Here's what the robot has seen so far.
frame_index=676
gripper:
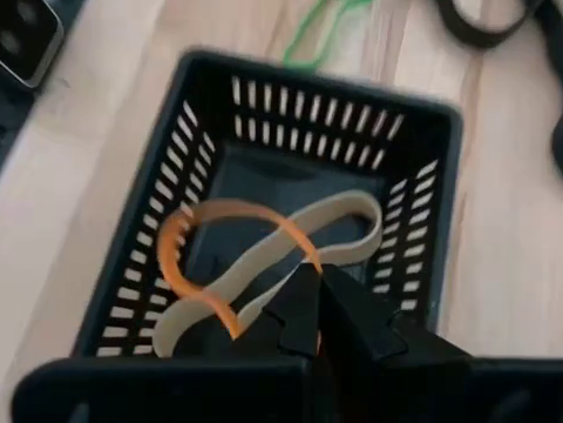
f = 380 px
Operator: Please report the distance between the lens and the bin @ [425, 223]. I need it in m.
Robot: The bin @ [425, 223] lies at roughly 0.143 m from the camera.
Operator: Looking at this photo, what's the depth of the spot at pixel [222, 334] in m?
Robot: The range from the camera to the spot at pixel [222, 334] is 0.170 m.
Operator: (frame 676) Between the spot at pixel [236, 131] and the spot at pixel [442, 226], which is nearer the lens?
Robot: When the spot at pixel [442, 226] and the spot at pixel [236, 131] are compared by distance to the camera, the closer is the spot at pixel [442, 226].
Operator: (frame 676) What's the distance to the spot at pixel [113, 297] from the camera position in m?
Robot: The distance between the camera and the spot at pixel [113, 297] comes out to 0.128 m.
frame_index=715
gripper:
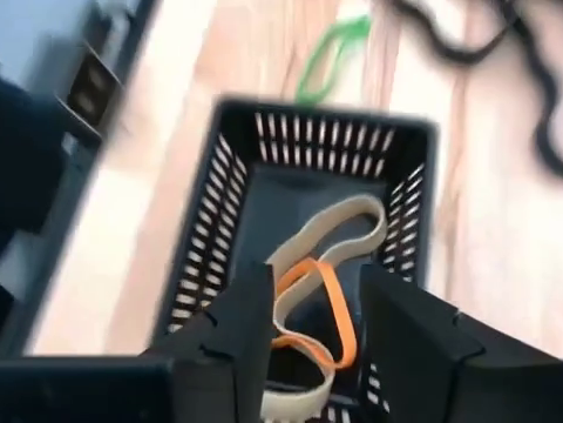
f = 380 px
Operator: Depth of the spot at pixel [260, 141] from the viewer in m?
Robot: The photo places the spot at pixel [260, 141] at a depth of 0.220 m.
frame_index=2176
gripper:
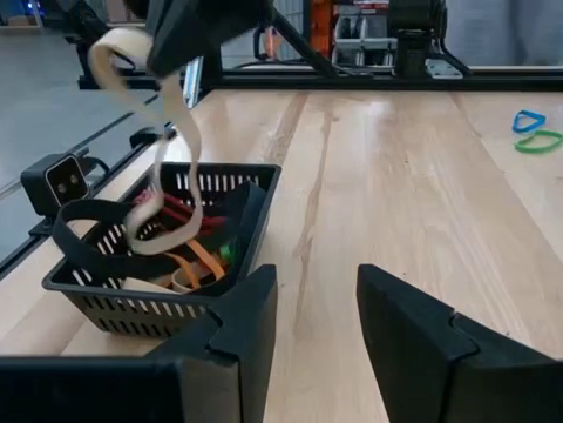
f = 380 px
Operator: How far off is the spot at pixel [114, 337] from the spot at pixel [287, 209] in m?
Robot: The vector from the spot at pixel [287, 209] to the spot at pixel [114, 337] has a length of 0.182 m.
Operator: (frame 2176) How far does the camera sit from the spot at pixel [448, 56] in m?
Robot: The scene depth at the spot at pixel [448, 56] is 0.647 m.
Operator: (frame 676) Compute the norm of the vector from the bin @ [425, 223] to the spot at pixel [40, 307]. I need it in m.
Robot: In the real scene, the bin @ [425, 223] and the spot at pixel [40, 307] are separated by 0.172 m, point to point.
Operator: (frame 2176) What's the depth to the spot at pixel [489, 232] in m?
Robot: Looking through the camera, the spot at pixel [489, 232] is about 0.317 m away.
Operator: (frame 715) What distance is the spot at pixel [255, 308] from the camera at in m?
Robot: The distance between the lens and the spot at pixel [255, 308] is 0.076 m.
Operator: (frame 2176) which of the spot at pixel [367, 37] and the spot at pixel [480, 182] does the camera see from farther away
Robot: Between the spot at pixel [480, 182] and the spot at pixel [367, 37], the one that lies farther from the camera is the spot at pixel [367, 37].
